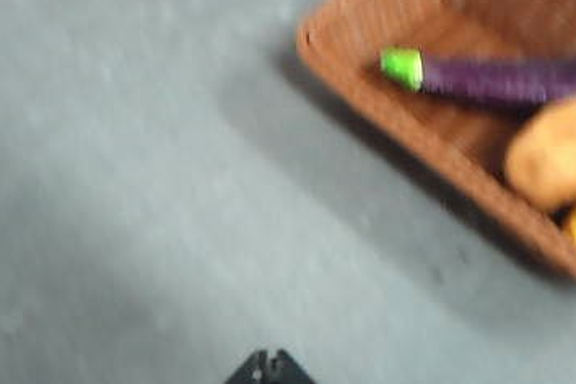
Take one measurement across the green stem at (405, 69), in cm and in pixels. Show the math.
Real span: about 3.1 cm
Edge pixels: (381, 69), (422, 69)
Span in pixels = 422 - 381 = 41 px
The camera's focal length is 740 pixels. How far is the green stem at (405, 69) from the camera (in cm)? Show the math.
Depth = focal length * real span / span in pixels = 740 * 3.1 / 41 = 56.0 cm
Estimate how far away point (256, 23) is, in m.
0.617
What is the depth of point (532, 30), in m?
0.589
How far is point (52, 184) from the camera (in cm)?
53.8
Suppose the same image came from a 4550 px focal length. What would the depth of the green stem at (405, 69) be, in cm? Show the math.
Depth = focal length * real span / span in pixels = 4550 * 3.1 / 41 = 344.0 cm
